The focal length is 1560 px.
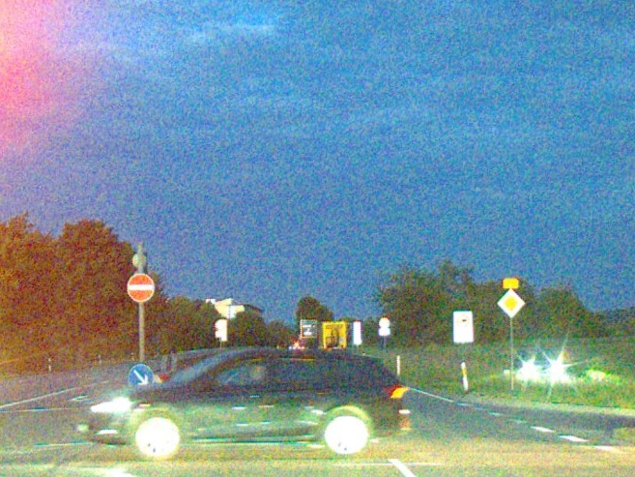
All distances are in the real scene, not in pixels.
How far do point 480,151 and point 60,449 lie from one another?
25.0m

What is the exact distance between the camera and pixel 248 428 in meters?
21.3

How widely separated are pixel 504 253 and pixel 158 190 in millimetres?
14328

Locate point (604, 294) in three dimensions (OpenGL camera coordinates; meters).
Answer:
(8.33, -1.57, -45.44)

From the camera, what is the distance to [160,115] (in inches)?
1380

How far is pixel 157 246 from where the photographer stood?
35.0 meters

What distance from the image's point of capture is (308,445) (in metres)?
21.7

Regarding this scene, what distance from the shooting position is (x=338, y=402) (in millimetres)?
21604

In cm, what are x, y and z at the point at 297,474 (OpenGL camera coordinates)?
(-24, -272, -1872)

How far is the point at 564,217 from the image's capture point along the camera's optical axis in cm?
4607

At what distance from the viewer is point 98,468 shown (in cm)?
1954

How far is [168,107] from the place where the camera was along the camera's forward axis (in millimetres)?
34843

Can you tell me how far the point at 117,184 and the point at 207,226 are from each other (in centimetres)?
219

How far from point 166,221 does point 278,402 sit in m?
14.1

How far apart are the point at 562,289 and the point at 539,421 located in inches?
544

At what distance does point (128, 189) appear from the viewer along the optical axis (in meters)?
35.0

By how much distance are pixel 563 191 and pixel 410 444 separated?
73.6 feet

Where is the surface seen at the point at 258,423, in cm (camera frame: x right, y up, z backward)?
(-82, -242, -2138)
